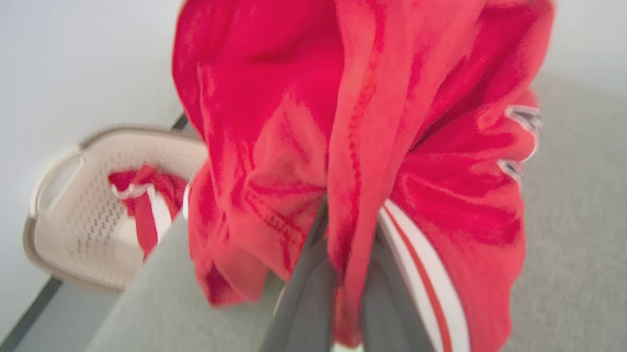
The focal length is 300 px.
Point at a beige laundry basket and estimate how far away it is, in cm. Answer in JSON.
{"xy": [74, 224], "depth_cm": 46.1}
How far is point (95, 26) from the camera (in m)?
0.433
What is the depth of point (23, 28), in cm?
35.5
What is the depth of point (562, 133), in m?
0.234
